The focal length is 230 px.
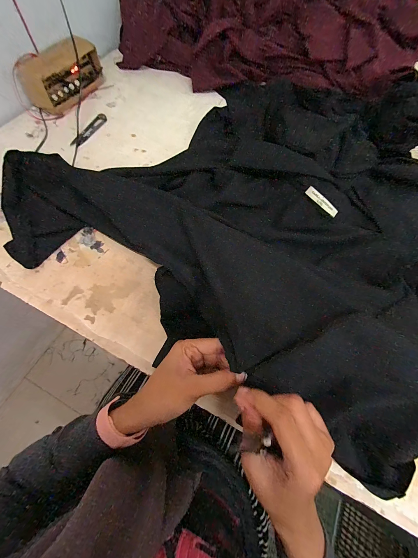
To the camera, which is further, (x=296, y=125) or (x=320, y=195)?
(x=296, y=125)

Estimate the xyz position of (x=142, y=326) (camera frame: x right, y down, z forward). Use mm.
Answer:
(-107, 77, 373)

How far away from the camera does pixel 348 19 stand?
56.3 centimetres

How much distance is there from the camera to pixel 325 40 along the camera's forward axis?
597 millimetres

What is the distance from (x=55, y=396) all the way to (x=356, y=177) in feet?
4.301

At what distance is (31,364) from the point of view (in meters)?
0.984

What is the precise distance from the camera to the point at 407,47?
64.1 centimetres

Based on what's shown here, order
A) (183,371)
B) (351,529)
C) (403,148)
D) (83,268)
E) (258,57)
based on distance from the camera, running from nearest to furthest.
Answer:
(183,371), (83,268), (403,148), (258,57), (351,529)

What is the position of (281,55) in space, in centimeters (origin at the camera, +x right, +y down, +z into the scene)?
(19.0, -58.2, 60.3)

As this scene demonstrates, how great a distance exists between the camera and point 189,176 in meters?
0.443

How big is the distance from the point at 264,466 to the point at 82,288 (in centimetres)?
35.6

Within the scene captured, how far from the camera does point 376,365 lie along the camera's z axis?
34.3cm

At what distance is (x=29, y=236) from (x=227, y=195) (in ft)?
1.190

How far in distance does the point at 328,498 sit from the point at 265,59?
1.464 m

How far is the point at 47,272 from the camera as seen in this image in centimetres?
39.7

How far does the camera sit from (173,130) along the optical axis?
22.04 inches

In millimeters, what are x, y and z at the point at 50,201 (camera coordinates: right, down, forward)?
(-295, -144, 430)

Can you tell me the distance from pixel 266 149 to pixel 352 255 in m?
0.255

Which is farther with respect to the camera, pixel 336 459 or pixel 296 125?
pixel 296 125

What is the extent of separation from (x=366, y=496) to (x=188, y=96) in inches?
33.92

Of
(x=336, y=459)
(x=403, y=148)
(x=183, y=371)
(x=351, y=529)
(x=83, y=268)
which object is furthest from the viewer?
(x=351, y=529)

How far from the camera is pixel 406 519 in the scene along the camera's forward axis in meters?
0.295

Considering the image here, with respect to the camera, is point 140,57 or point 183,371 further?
point 140,57
